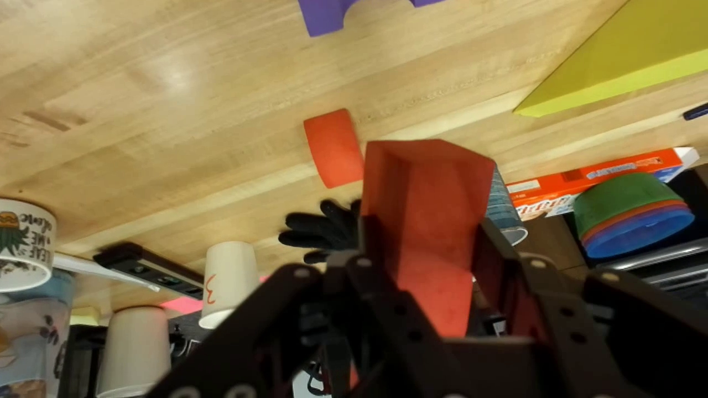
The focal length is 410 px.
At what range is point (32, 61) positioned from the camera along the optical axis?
0.226 meters

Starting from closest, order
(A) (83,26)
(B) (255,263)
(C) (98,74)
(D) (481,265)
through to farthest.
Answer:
(D) (481,265) < (A) (83,26) < (C) (98,74) < (B) (255,263)

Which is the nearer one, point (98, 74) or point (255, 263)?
point (98, 74)

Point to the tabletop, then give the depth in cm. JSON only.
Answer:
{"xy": [177, 80], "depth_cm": 26.1}

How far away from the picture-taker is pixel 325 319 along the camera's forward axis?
0.116m

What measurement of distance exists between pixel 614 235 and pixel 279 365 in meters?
0.503

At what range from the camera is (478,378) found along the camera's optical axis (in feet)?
0.273

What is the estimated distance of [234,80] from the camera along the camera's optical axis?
0.271 metres

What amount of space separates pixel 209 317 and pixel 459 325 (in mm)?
366

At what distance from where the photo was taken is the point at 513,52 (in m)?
0.305

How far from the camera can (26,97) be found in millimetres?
246

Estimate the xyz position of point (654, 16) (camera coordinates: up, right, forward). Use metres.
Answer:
(0.120, 0.196, 0.266)

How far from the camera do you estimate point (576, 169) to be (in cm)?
51.6

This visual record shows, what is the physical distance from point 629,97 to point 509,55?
174 millimetres

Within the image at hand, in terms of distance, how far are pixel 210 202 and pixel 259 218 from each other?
0.219 ft

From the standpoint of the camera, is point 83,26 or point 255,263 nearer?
point 83,26

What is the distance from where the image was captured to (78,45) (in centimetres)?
22.4

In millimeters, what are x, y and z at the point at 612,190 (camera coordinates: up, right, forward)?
(10, 309, 486)
